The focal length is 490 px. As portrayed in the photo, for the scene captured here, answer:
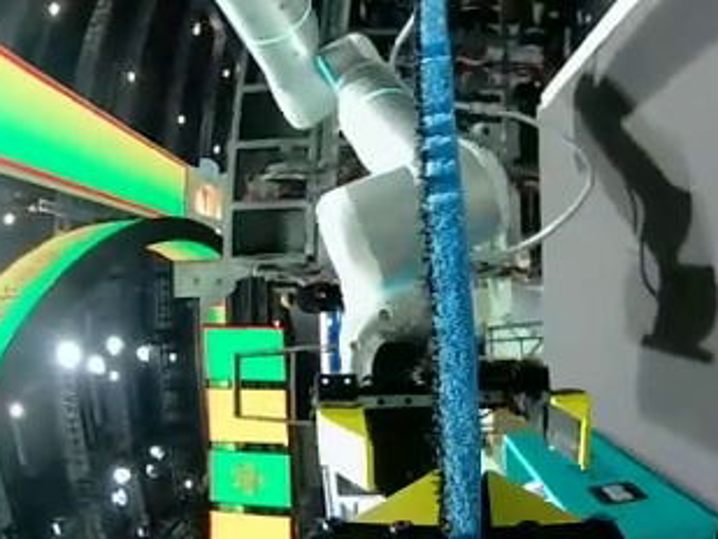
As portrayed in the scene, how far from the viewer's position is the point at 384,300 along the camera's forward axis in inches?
15.00

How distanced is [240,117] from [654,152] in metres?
2.308

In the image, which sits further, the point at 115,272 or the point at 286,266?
the point at 115,272

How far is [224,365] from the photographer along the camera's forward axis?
6425 millimetres

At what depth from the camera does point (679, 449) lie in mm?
418

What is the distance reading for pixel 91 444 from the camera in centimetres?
492.5

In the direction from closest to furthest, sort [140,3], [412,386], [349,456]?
[349,456] → [412,386] → [140,3]

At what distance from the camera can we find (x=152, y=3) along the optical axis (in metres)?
5.122

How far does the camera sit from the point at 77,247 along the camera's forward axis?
4.587 metres

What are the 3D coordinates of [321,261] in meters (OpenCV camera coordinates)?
(-0.188, -0.041, 2.464)

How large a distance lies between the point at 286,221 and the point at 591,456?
206.8 centimetres

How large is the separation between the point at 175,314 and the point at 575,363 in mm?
6623

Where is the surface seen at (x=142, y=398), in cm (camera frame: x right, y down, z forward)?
(-293.1, 158.8, 590.1)

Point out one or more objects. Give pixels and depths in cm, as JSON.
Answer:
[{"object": "insole", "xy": [435, 205], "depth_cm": 8.7}]

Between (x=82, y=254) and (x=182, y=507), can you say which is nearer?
(x=82, y=254)

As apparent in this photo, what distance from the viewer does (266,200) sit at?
2.433m

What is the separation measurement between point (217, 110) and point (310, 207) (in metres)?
4.906

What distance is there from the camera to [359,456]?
0.180 m
